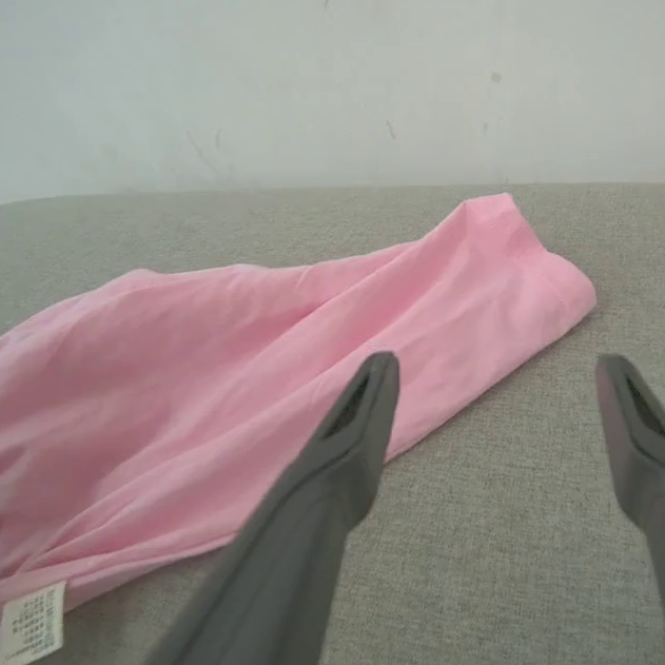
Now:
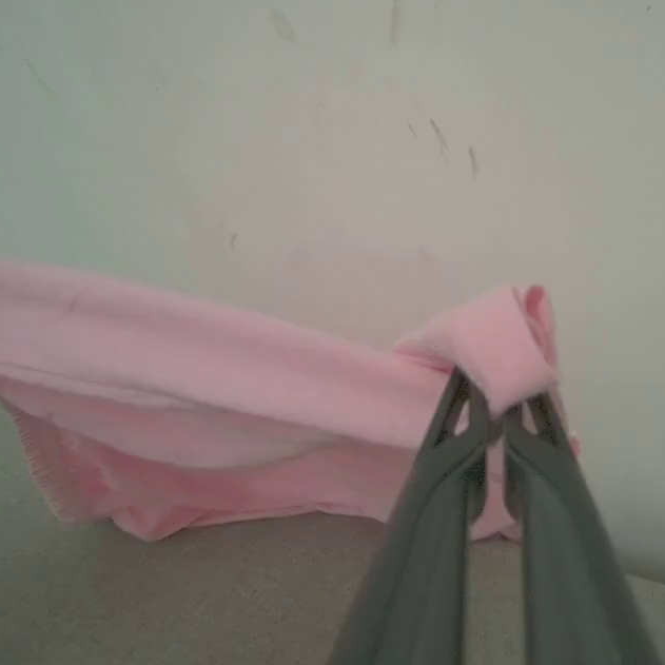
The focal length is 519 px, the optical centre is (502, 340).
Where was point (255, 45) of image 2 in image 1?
out of view
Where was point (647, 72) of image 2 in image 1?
out of view
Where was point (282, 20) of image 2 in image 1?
out of view
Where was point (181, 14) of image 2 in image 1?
out of view
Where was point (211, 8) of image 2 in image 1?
out of view
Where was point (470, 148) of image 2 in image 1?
out of view
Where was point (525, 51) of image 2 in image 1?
out of view
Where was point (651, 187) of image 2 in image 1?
out of view
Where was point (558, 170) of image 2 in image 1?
out of view
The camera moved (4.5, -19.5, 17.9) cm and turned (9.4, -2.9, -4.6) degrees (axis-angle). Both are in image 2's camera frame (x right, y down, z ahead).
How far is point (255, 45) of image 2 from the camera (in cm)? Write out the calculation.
Same point in image 1: out of view, so can't triangulate
Depth ≈ 26.8 cm
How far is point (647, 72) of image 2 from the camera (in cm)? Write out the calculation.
Same point in image 1: out of view, so can't triangulate
Depth ≈ 22.0 cm
